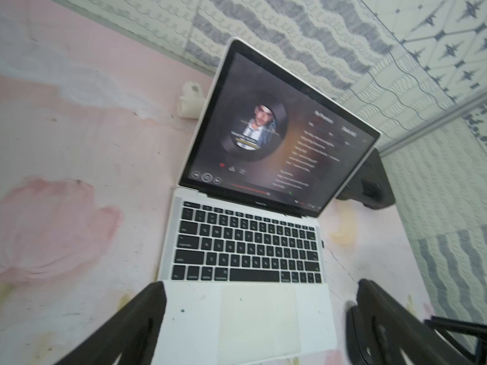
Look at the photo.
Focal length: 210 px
What's the left-right separation from the fingertips to the laptop, in cm? Count right as positive.
+2.9
